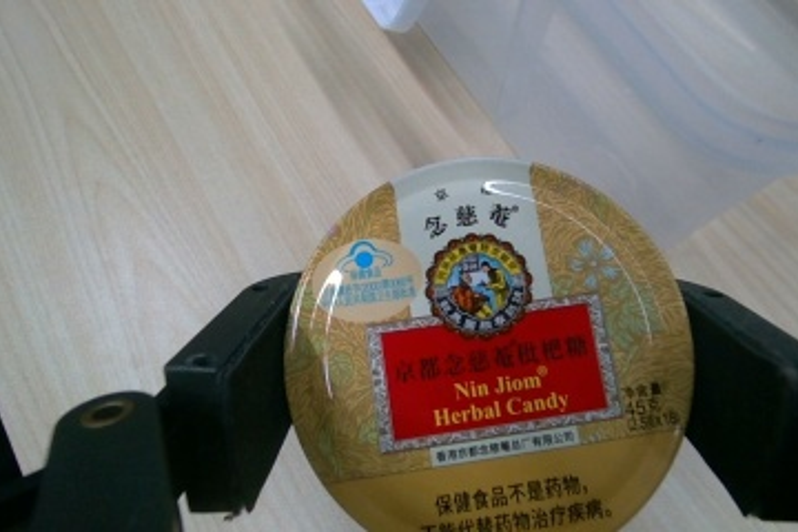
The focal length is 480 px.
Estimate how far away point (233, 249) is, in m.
0.209
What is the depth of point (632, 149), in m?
0.230
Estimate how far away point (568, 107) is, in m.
0.236
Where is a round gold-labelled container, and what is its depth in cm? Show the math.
Location: (490, 357)
Endpoints: (287, 345), (690, 345)
Size in pixels = 690 - 287 = 403 px
True size ≈ 6.6 cm
Depth = focal length × true size / size in pixels = 480 × 6.6 / 403 = 7.9 cm
